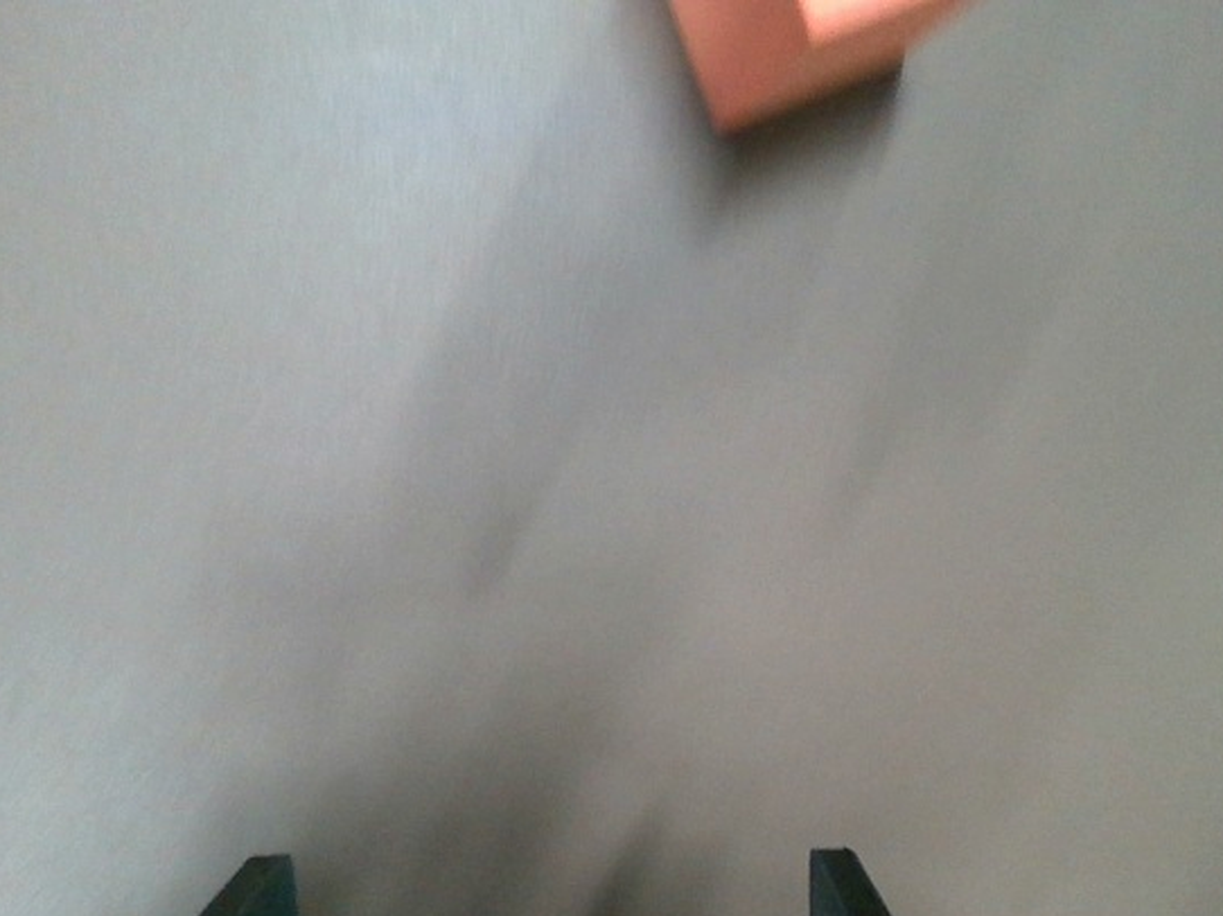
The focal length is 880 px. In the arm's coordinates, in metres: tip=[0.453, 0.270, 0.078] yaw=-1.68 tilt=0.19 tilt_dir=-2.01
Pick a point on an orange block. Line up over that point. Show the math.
Orange block: pixel (766, 57)
Spot straight below the gripper: (515, 704)
Gap right in the image ≈ 0.058 m
Gap up in the image ≈ 0.159 m
Image right, in the arm's axes = (cos(yaw), sin(yaw)) = (cos(-1.68), sin(-1.68)) = (-0.109, -0.994)
Image up, in the arm's axes = (-sin(yaw), cos(yaw)) = (0.994, -0.109)
Move = gap right * image right + gap up * image up = 0.058 * (-0.109, -0.994) + 0.159 * (0.994, -0.109) = (0.152, -0.075) m
Target = tip + move = (0.453, 0.270) + (0.152, -0.075) = (0.605, 0.195) m
Length of the move = sqrt(0.152^2 + (-0.075)^2) = 0.169 m
Lined up before the move (within 0.02 m)? 0.169 >= 0.02, so no
